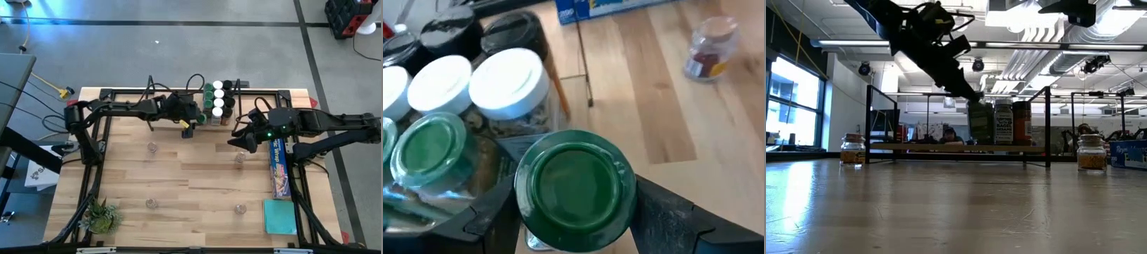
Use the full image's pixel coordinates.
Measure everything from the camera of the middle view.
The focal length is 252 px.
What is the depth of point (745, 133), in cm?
23.9
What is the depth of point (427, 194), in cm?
13.2
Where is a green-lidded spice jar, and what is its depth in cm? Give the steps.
Pixel: (575, 190)
Edges: (575, 130), (575, 252)
Size in the image = 252 − 130 = 122 px
Physical size ≈ 4.2 cm
Distance = focal length × physical size ÷ size in the image = 252 × 4.2 ÷ 122 = 8.7 cm
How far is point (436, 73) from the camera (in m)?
0.161
